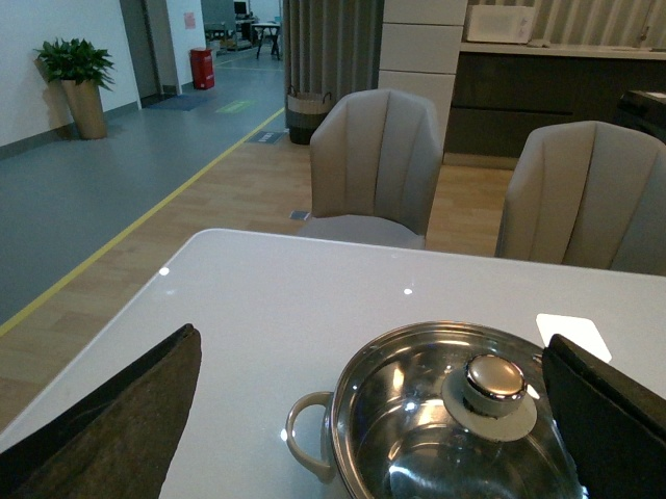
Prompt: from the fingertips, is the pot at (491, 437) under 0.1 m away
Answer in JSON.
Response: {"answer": false}

